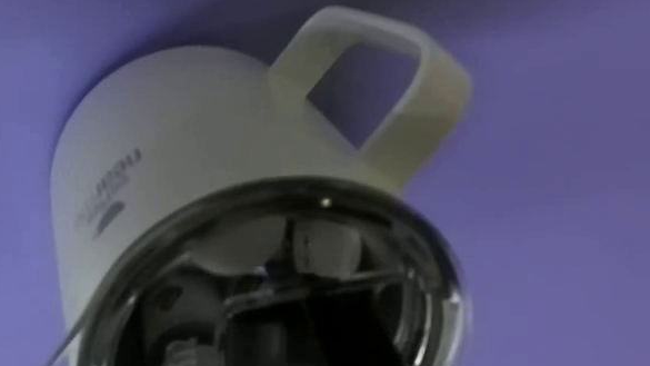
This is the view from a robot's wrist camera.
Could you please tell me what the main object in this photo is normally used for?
It is normally used for holding drinks.
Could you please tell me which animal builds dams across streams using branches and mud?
Beavers build dams across streams using branches and mud.
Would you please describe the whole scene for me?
A pale mug with a squared handle and some dark printing on its side is seen up close against a purple-blue background. Its shiny, dark top faces the camera and shows reflections. The picture is somewhat blurry.
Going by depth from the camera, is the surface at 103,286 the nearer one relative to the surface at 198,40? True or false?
True
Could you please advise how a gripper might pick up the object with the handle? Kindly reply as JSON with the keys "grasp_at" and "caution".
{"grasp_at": "the handle", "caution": "keep it steady and avoid tipping it, in case there is liquid inside"}
